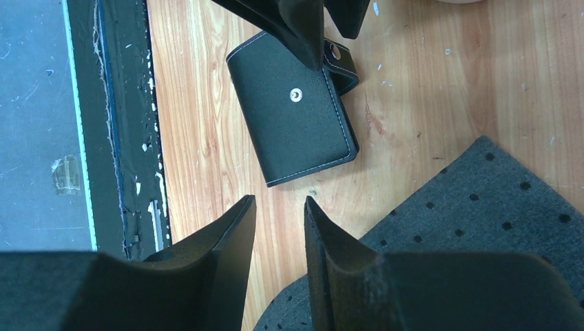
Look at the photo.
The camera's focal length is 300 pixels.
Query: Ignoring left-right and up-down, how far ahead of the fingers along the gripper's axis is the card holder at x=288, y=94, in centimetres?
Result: 8.4 centimetres from the fingertips.
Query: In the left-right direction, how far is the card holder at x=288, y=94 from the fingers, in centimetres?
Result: Close to 0.5 centimetres right.
